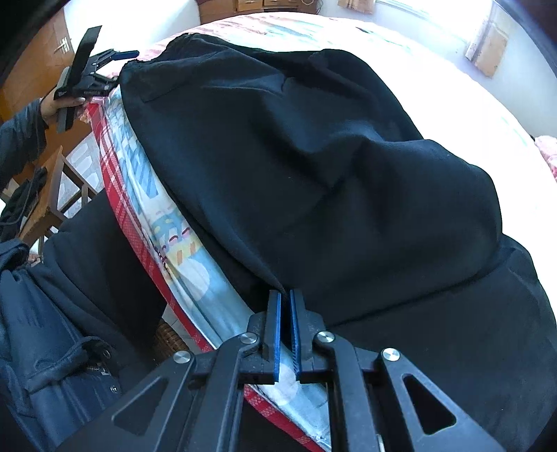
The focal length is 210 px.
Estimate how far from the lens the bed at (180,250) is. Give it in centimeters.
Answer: about 13.4 centimeters
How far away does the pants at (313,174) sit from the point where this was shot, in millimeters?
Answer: about 138 millimeters
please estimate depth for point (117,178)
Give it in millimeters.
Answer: about 168 millimeters
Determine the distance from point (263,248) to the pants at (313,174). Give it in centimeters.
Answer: about 5.9 centimeters
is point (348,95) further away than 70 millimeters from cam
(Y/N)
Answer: Y
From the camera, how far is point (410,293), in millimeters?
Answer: about 118 millimeters
